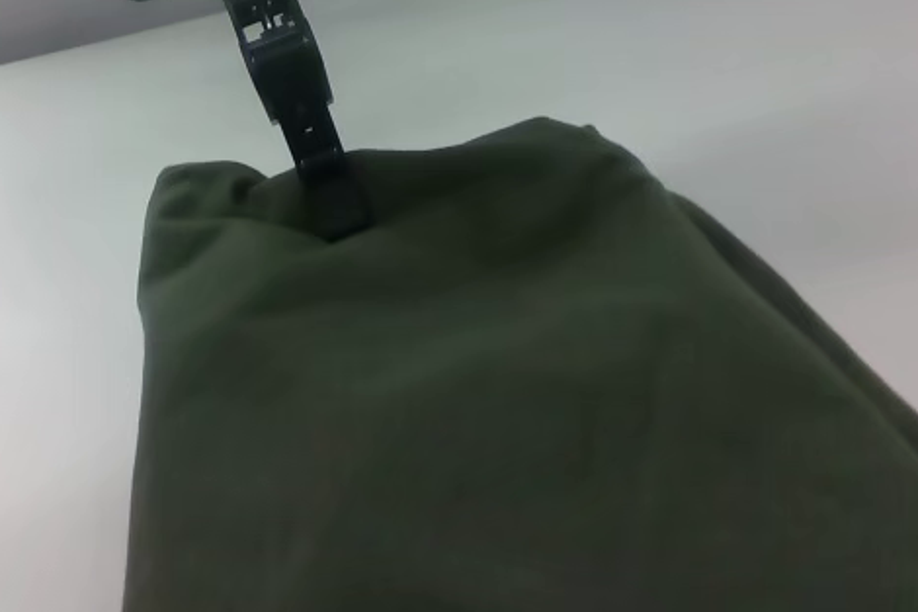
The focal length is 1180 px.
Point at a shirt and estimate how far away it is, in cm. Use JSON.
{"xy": [510, 380], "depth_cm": 37.0}
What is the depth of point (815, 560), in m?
0.30
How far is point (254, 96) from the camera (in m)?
0.63
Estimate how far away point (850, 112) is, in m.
0.50
